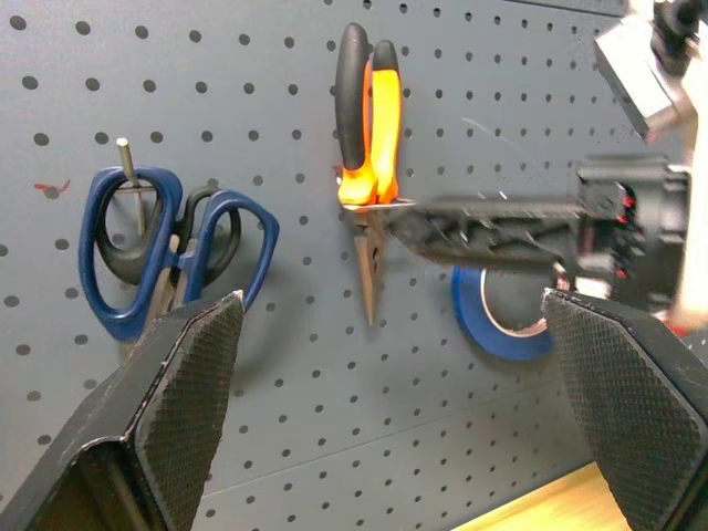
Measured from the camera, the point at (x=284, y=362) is 28.6 centimeters away.
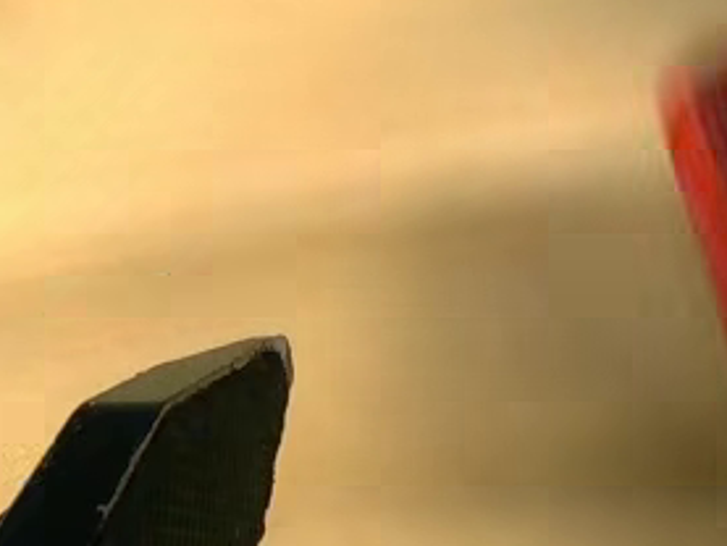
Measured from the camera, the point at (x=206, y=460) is 8.4 centimeters away.
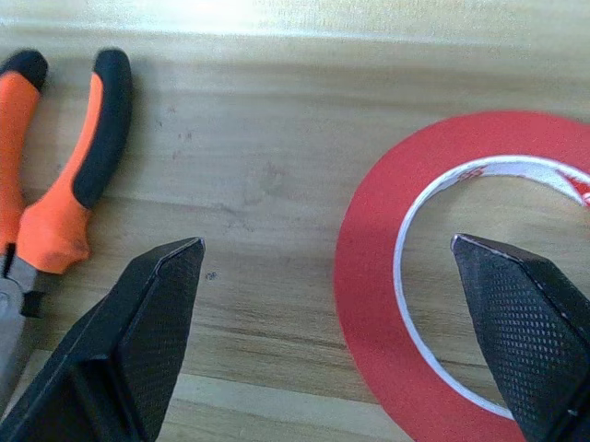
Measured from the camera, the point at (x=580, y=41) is 14.8 centimeters away.
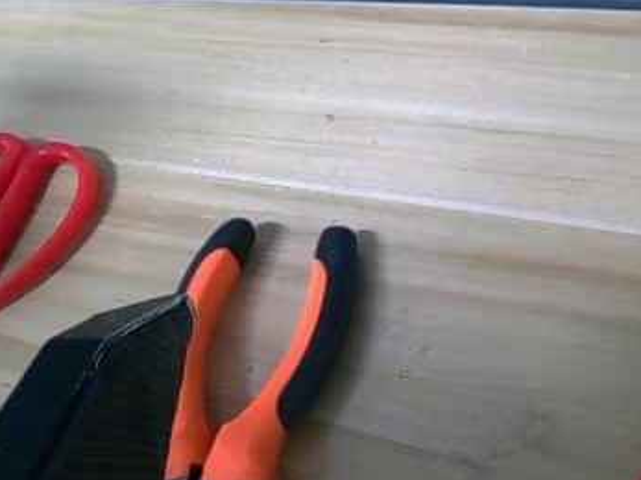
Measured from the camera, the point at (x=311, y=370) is 20.5 centimeters away.
